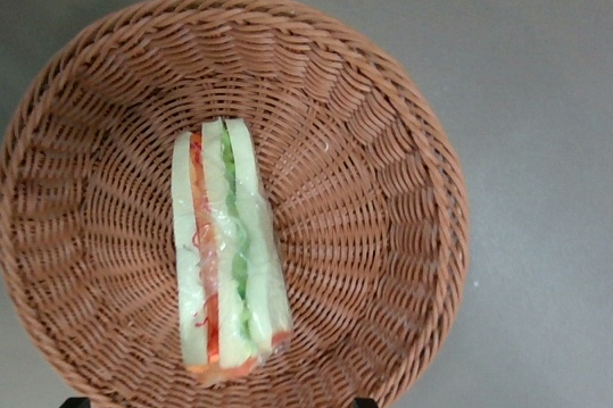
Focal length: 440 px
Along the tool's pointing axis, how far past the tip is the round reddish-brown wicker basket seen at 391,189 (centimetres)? 12.9 cm or so.
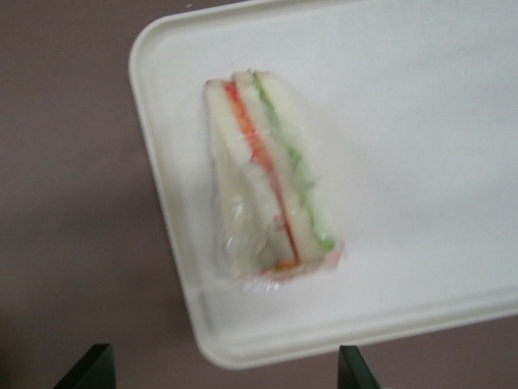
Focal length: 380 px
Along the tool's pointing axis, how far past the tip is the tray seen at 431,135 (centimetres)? 14.0 cm or so.
